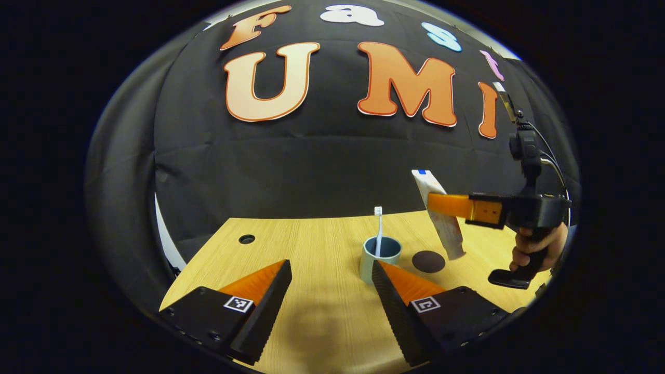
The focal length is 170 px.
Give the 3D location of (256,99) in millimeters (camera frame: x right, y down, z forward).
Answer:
(-225, -309, 392)

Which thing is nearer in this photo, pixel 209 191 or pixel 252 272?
pixel 252 272

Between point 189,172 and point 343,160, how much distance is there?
609 millimetres

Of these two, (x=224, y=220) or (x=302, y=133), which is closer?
(x=302, y=133)

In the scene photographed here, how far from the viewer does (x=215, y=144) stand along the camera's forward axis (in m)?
0.450

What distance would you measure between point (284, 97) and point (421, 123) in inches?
17.27

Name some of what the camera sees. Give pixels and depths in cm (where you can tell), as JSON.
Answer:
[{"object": "coaster", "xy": [429, 262], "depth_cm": 35.9}, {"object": "cup", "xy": [367, 269], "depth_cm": 31.3}, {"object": "toothbrush", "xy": [379, 229]}, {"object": "desktop", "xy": [311, 244], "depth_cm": 47.9}]

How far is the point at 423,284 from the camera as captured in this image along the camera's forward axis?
0.090 meters

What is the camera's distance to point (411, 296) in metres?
0.078

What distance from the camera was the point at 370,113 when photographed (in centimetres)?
43.4

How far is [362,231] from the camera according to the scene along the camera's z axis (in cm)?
54.4

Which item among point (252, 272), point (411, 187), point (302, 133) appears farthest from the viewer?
point (411, 187)

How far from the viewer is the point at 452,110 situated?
0.415 meters

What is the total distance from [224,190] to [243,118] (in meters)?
0.314

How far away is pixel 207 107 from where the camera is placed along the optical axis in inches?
14.81

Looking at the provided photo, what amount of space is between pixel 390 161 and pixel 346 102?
0.257 metres

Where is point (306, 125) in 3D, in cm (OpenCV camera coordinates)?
(-7.3, -21.6, 44.9)

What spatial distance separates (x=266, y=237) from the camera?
0.500 meters
